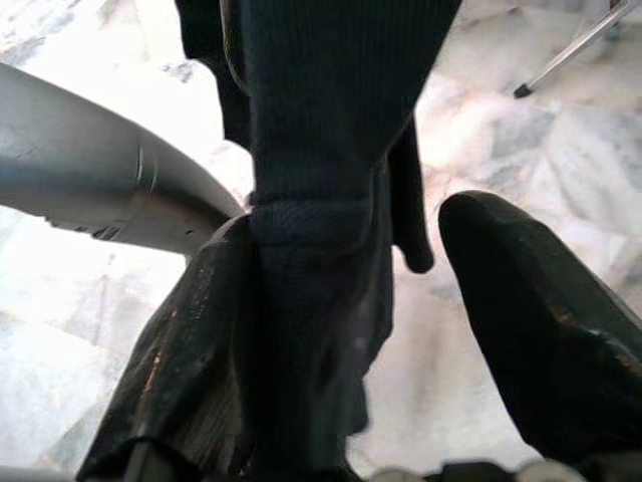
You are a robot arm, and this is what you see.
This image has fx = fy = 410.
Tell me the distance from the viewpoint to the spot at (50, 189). about 236 millimeters
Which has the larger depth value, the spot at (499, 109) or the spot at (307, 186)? the spot at (499, 109)
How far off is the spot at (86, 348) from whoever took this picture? about 867 millimeters
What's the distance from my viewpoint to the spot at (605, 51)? about 1016 millimeters
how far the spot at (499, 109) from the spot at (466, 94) about 86 millimeters
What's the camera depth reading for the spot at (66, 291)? about 922 millimeters
